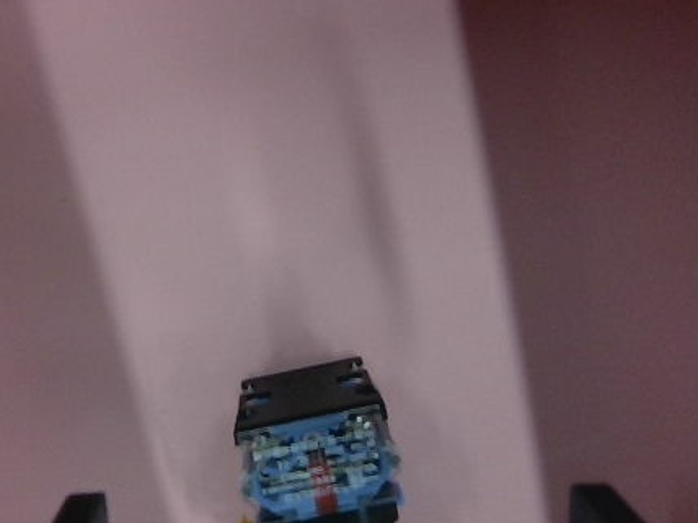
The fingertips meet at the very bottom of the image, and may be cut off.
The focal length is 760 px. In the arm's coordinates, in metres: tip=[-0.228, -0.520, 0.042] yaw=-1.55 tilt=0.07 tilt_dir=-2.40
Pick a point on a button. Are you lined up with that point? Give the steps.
Button: pixel (317, 484)
Spot straight below the gripper: (329, 489)
Offset right in the image ≈ -0.003 m
Offset up in the image ≈ 0.002 m
Image right, in the arm's axes = (cos(yaw), sin(yaw)) = (cos(-1.55), sin(-1.55)) = (0.021, -1.000)
Image up, in the arm's axes = (-sin(yaw), cos(yaw)) = (1.000, 0.021)
Move = offset right × image right + offset up × image up = -0.003 × (0.021, -1.000) + 0.002 × (1.000, 0.021) = (0.002, 0.003) m
Target = tip + move = (-0.228, -0.520) + (0.002, 0.003) = (-0.226, -0.517) m
Length of the move = √(0.002² + 0.003²) = 0.004 m
Lined up (within 0.02 m)? 0.004 < 0.02, so yes
